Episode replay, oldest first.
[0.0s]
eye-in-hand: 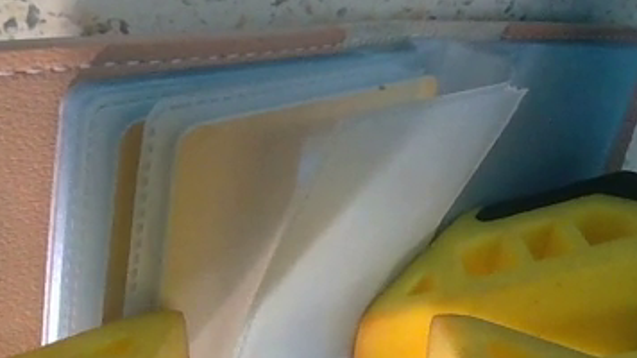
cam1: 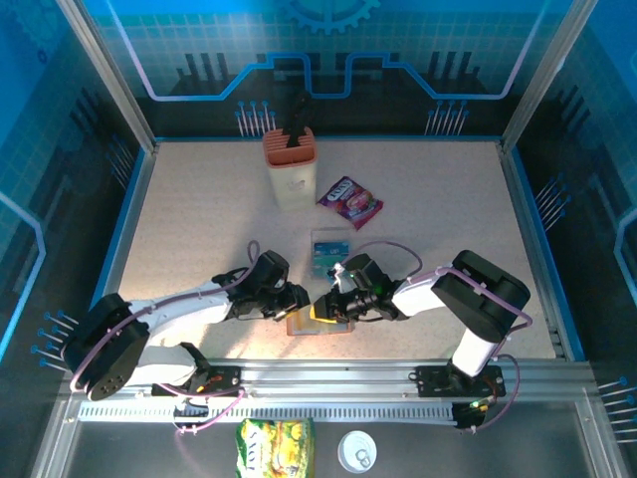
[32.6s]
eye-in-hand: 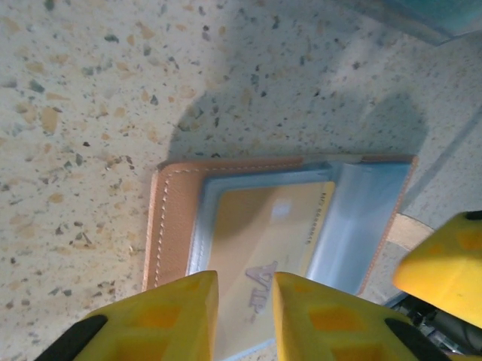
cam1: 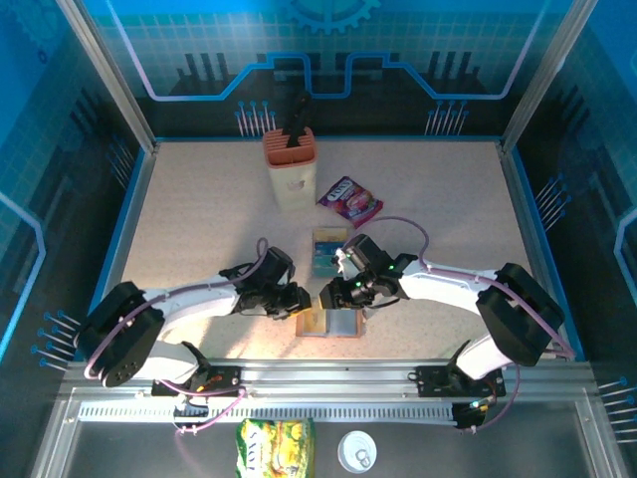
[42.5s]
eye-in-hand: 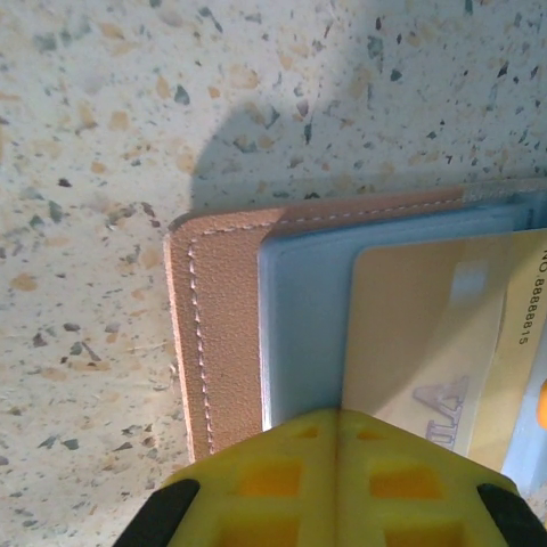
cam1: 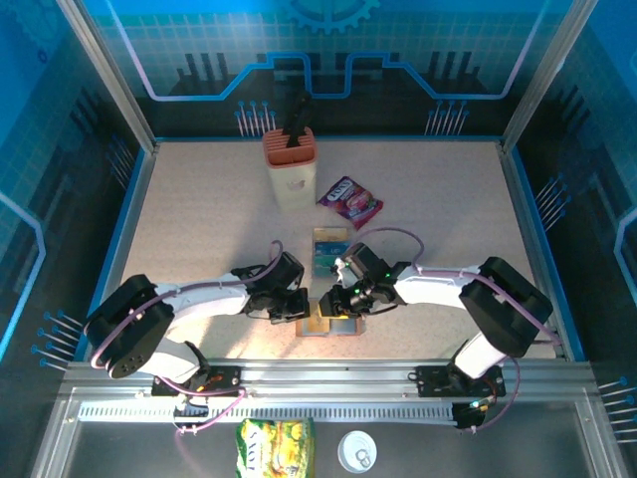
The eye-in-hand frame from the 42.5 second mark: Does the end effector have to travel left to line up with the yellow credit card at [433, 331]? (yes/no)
no

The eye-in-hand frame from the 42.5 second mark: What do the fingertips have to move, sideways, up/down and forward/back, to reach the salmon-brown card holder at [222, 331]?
left: 20 mm; up: 28 mm; back: 2 mm

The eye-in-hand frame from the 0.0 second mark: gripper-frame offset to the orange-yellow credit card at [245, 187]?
left: 8 mm; up: 19 mm; forward: 11 mm

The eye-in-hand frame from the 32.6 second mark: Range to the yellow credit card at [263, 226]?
107 mm

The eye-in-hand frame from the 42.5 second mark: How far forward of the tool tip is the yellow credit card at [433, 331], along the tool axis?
12 mm

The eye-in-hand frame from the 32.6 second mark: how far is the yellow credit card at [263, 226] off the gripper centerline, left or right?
right: 6 mm

